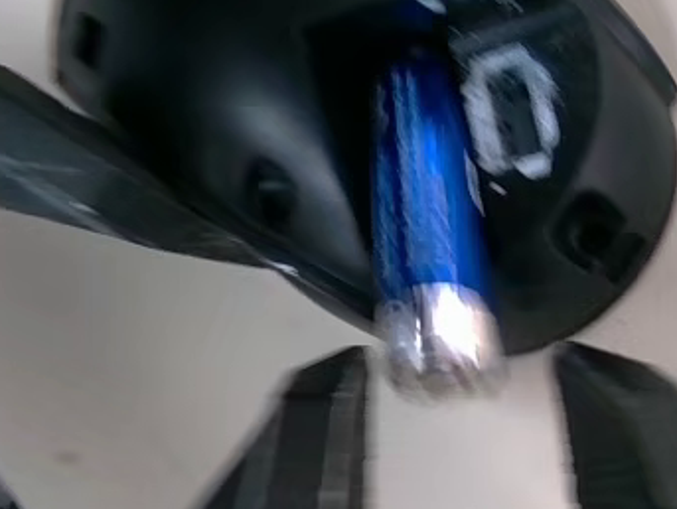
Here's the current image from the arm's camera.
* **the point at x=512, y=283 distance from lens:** 0.103 meters.
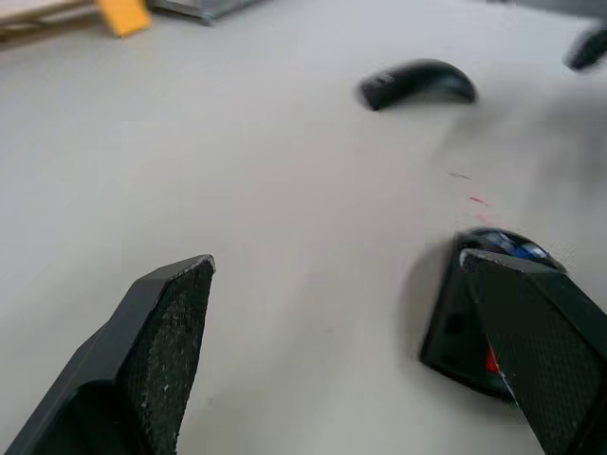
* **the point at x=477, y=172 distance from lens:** 0.284 meters.
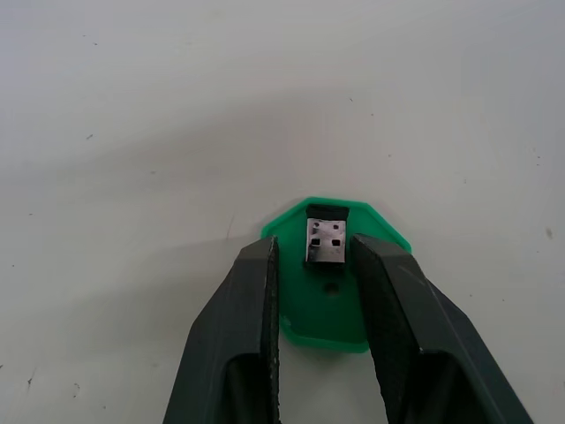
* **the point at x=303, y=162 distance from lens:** 0.137 meters.
